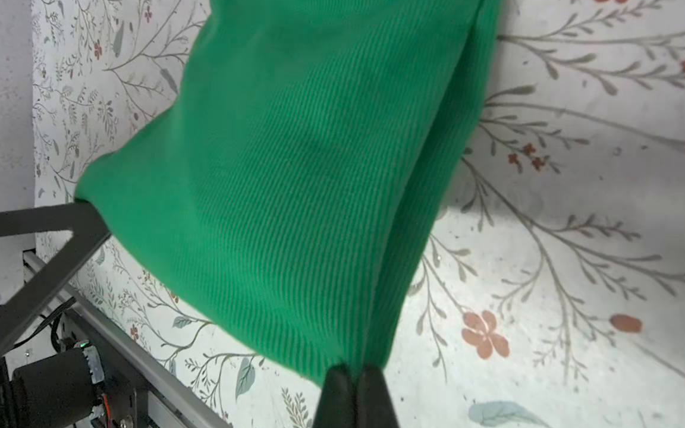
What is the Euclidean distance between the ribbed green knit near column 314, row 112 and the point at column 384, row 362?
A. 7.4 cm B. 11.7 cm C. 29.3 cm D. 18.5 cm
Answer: A
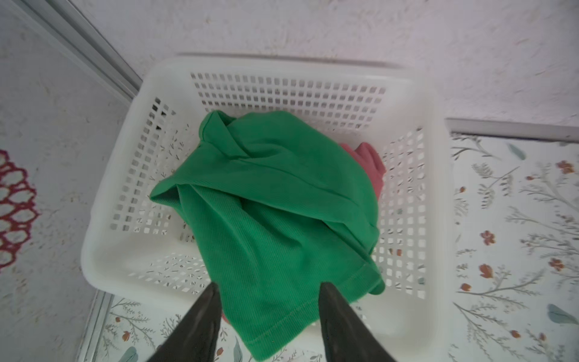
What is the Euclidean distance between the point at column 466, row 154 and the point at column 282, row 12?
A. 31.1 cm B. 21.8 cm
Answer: A
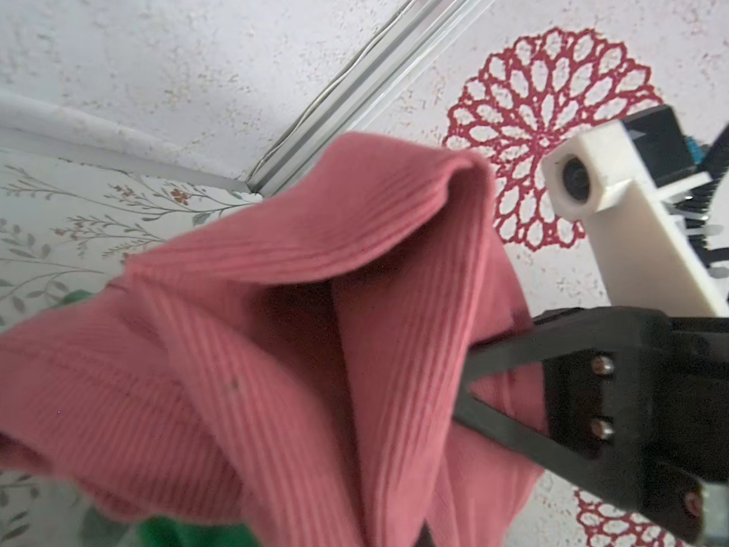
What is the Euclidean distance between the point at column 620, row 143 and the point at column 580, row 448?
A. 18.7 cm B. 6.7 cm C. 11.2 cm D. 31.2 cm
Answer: C
